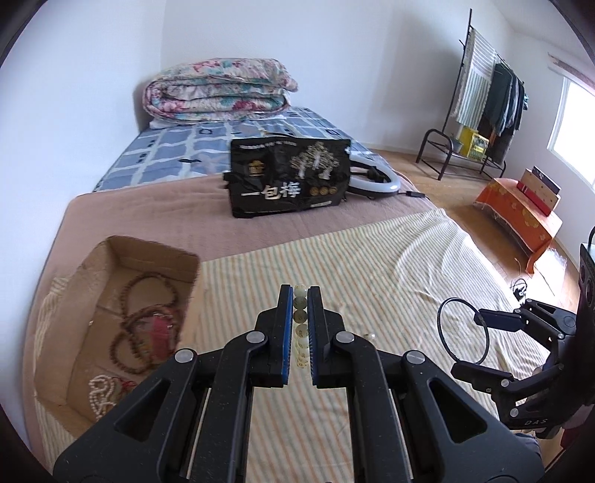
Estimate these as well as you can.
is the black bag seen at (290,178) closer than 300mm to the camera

no

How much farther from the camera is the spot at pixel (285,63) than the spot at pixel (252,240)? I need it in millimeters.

850

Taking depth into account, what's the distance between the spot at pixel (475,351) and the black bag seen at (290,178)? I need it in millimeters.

451

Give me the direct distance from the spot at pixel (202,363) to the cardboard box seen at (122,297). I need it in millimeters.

274

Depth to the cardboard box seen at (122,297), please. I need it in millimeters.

241

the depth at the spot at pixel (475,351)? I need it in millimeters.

249

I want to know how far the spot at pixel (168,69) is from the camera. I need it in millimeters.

710

